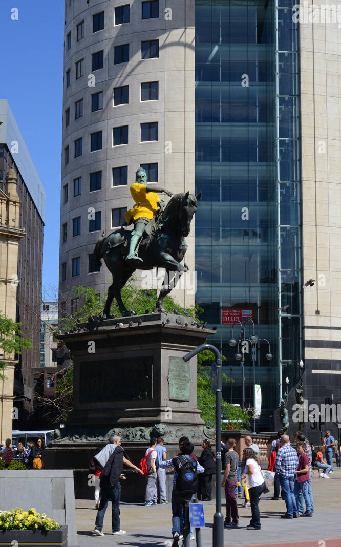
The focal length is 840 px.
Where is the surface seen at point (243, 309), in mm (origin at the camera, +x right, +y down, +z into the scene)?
(6538, 3190, 75135)

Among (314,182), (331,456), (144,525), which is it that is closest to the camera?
(144,525)

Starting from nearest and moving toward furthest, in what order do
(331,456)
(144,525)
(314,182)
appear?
(144,525) < (331,456) < (314,182)

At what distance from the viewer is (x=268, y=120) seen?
77.5 meters

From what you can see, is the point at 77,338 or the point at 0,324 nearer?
the point at 77,338

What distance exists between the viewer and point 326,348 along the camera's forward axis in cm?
7128

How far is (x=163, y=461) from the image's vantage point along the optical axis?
21273mm

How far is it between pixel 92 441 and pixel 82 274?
54676 millimetres

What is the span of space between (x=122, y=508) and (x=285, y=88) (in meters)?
59.9

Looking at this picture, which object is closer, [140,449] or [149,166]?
[140,449]

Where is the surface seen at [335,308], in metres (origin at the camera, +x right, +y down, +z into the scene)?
(14.15, 3.02, 72.09)

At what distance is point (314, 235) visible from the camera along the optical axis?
2877 inches

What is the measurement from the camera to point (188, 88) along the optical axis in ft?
250

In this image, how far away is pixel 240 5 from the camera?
80958 mm

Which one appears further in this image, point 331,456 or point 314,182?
point 314,182

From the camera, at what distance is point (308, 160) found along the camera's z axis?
242 feet

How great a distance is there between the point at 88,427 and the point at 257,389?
28268 mm

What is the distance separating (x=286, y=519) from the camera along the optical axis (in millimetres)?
19647

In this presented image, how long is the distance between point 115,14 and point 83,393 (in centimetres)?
6079

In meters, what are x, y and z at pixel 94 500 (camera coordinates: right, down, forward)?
(-2.20, 6.55, 24.05)

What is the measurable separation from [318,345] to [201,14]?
109ft

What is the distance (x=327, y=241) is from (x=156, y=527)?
57.8 meters

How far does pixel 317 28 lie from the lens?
249 feet
